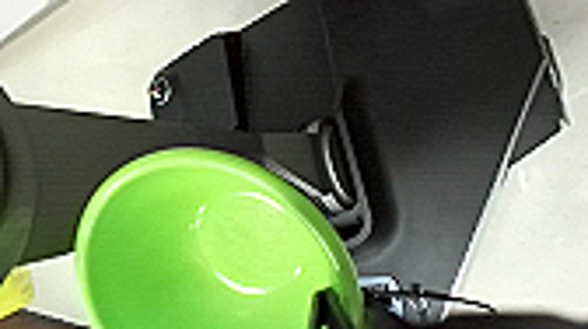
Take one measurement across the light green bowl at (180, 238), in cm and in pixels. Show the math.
Actual size ≈ 12.2 cm
Edges: (78, 238), (341, 238)
Size in pixels = 341 - 78 = 263 px
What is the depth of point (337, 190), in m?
0.362
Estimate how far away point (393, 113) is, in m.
0.404
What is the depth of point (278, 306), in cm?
17.1
